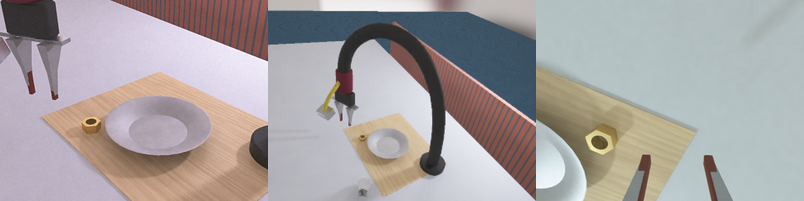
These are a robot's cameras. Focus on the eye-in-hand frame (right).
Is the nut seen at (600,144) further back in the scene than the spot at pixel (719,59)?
Yes.
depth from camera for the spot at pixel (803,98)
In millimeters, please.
143 millimeters.
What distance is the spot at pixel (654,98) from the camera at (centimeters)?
14.9 centimeters.
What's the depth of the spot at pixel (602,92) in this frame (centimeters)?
14.9 centimeters.
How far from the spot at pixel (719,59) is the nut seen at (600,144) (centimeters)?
14.4 centimeters.
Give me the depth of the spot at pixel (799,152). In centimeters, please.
16.4 centimeters.
